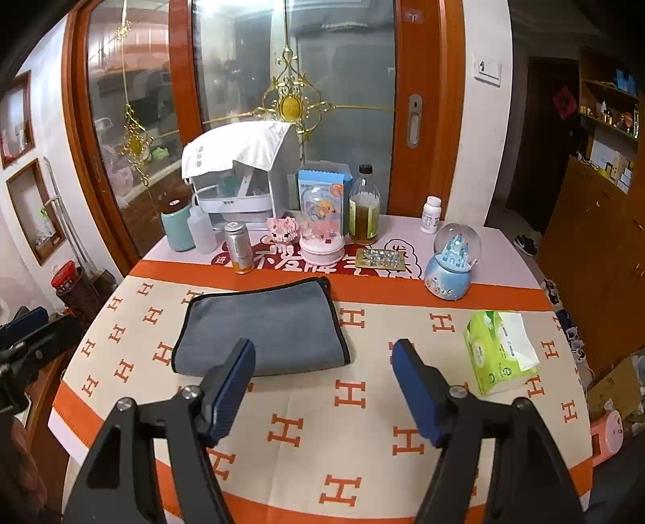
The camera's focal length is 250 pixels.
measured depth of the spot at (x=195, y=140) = 53.8 cm
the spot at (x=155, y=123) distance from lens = 63.8 cm
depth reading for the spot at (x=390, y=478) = 23.5 cm
